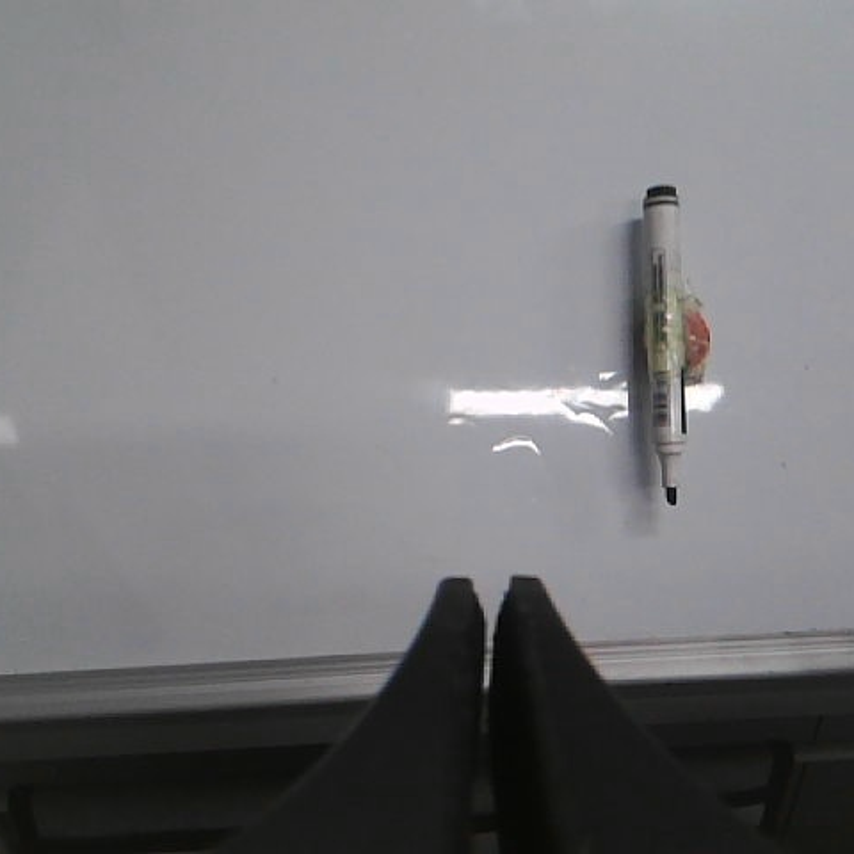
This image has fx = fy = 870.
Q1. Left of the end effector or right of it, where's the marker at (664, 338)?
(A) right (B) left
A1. A

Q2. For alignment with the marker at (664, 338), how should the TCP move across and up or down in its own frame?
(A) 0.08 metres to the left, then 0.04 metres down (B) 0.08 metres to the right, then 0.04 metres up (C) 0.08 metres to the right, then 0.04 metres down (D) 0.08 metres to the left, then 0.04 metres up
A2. C

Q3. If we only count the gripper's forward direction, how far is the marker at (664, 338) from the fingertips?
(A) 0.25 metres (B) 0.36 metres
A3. A

